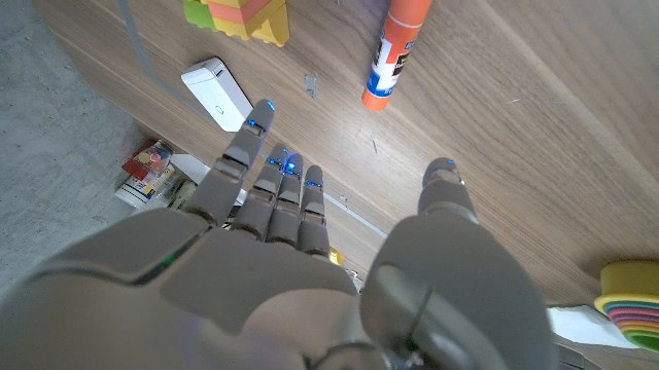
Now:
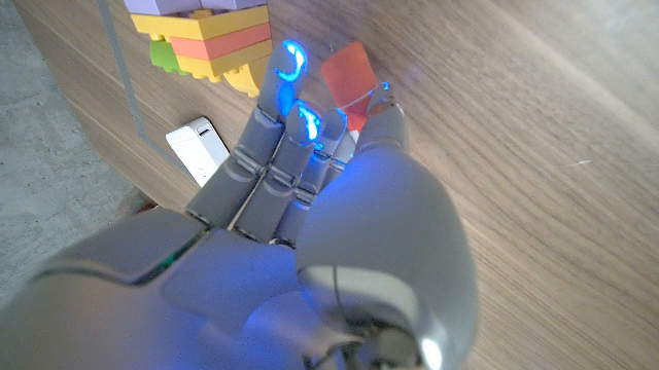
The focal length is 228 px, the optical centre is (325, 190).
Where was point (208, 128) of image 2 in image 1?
[222, 69]
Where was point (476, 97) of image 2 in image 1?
[448, 50]
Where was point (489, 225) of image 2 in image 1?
[453, 147]
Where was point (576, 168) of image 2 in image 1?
[510, 104]
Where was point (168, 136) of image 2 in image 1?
[184, 76]
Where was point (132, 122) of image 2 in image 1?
[135, 59]
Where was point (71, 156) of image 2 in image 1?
[70, 94]
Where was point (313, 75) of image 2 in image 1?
[322, 25]
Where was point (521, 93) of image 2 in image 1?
[479, 49]
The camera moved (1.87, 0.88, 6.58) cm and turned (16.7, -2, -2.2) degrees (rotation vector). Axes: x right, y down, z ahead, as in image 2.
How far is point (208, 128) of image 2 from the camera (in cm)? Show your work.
Same point in image 1: (222, 69)
Lens distortion: small, but non-square pixels can throw off triangulation
Estimated depth: about 27.4 cm
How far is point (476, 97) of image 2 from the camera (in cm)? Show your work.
Same point in image 1: (448, 50)
Lens distortion: small, but non-square pixels can throw off triangulation
Estimated depth: about 14.0 cm
